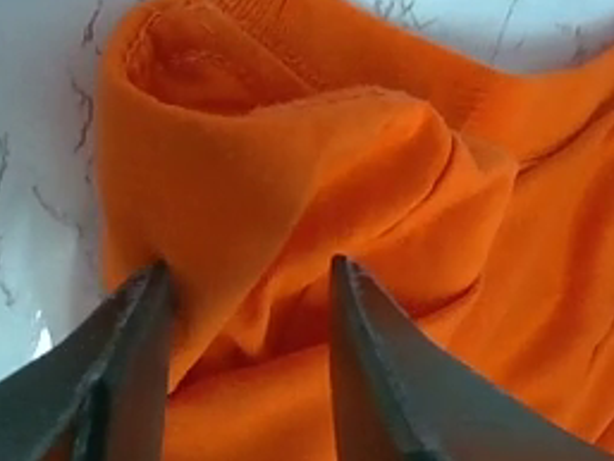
farther from camera: the surface at (316, 414) or the surface at (314, 161)? surface at (316, 414)
What's the z-distance of the surface at (586, 423) from the camera (millimetres)? No need to be exact. 282
How far away from the viewer does the surface at (285, 91) sit (millimetres)? No need to be exact. 166
